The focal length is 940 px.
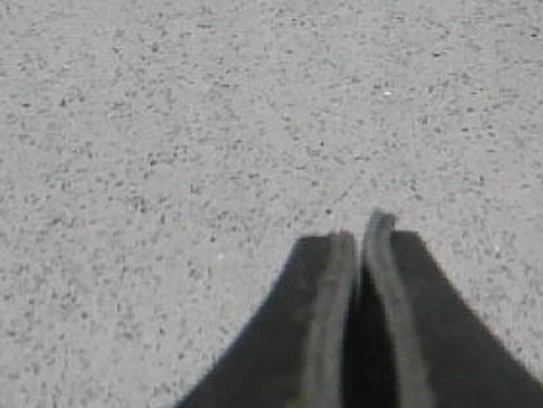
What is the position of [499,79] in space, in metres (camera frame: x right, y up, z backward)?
(0.092, 0.050, -0.373)

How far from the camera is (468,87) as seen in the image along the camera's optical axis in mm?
371

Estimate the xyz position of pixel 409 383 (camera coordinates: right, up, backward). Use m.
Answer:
(0.012, -0.016, -0.085)

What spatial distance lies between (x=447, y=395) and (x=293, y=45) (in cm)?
32.2

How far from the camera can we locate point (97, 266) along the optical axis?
12.86 inches

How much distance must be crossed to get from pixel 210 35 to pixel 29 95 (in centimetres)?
7.6

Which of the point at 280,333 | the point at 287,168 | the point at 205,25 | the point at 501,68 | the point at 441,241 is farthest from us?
the point at 205,25

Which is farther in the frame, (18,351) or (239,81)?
(239,81)

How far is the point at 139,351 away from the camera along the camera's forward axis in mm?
305

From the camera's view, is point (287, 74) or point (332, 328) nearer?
point (332, 328)

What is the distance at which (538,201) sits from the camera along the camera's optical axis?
13.11 inches

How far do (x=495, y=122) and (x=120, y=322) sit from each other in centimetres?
15.7

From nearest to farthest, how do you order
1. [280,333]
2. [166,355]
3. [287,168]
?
[280,333]
[166,355]
[287,168]

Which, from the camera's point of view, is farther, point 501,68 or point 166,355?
point 501,68

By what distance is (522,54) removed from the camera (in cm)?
38.2

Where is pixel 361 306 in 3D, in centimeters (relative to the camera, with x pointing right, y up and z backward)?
(1.1, -1.2, -11.3)

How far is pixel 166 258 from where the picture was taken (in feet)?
1.072

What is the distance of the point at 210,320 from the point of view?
1.019 feet

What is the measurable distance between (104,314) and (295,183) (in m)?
0.080

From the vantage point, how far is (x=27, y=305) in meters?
0.318

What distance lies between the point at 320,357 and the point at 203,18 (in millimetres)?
332

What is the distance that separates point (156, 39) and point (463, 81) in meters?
0.130

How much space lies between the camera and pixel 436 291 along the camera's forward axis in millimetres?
103
